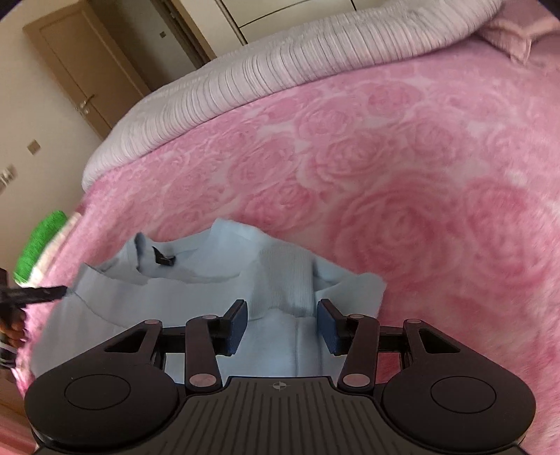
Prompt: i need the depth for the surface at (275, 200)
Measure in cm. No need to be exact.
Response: 31 centimetres

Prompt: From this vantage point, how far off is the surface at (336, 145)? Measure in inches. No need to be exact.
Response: 13 inches

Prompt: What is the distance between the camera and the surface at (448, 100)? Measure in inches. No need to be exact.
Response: 11 inches

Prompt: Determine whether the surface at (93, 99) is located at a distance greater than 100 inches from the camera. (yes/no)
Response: No

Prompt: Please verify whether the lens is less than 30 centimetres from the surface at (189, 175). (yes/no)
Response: No

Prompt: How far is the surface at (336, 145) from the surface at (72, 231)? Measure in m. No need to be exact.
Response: 0.89 metres

